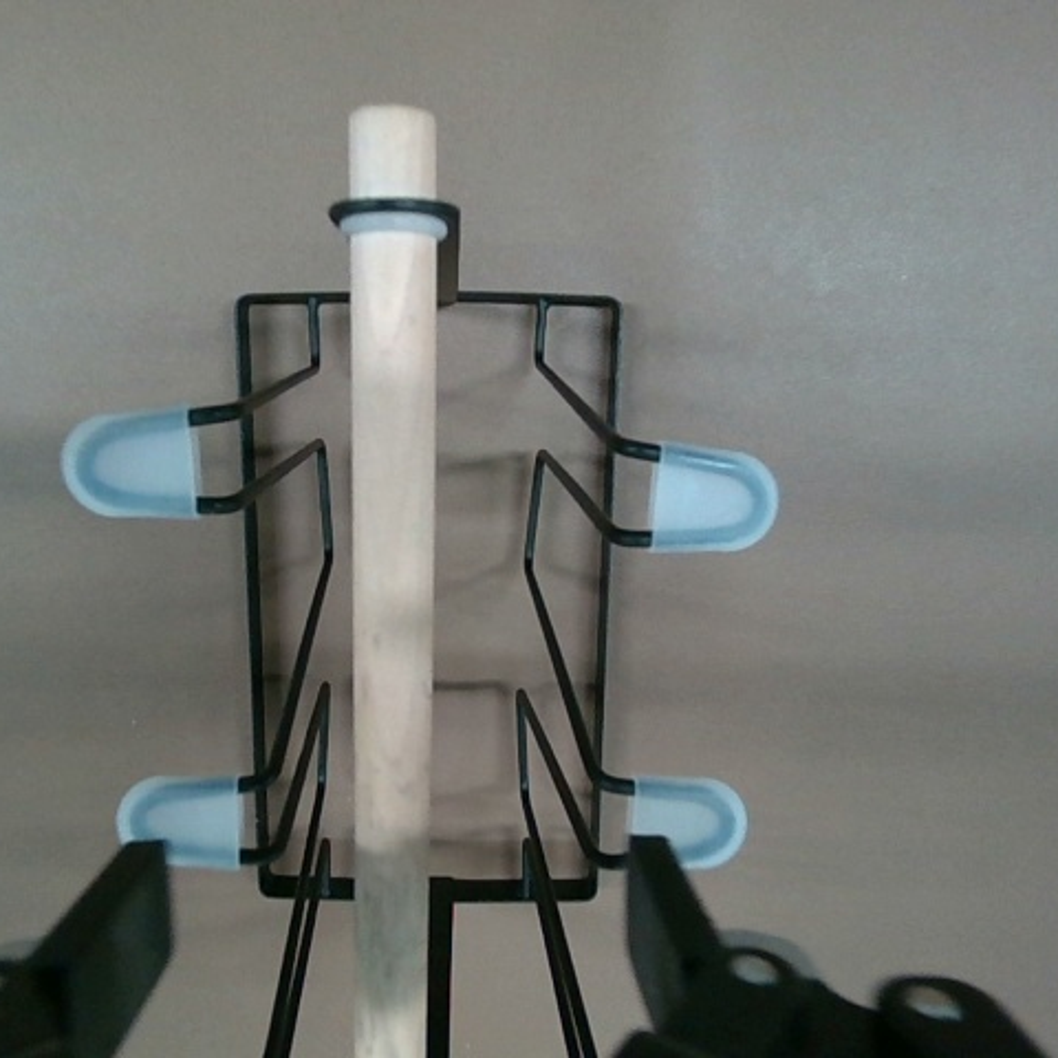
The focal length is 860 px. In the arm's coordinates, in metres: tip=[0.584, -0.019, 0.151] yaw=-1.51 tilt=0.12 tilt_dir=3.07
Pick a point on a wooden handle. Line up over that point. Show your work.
Wooden handle: at (391, 137)
Where the gripper would land: (400, 861)
Gap right in the picture ≈ 0.003 m
Gap up in the picture ≈ 0.128 m
Picture right, in the arm's axes = (cos(yaw), sin(yaw)) = (cos(-1.51), sin(-1.51)) = (0.061, -0.998)
Picture up, in the arm's axes = (-sin(yaw), cos(yaw)) = (0.998, 0.061)
Move = gap right × picture right + gap up × picture up = 0.003 × (0.061, -0.998) + 0.128 × (0.998, 0.061) = (0.128, 0.005) m
Goal = tip + move = (0.584, -0.019) + (0.128, 0.005) = (0.712, -0.014) m
Distance to move = √(0.128² + 0.005²) = 0.128 m
Already lined up (within 0.02 m)? 0.128 ≥ 0.02, so no
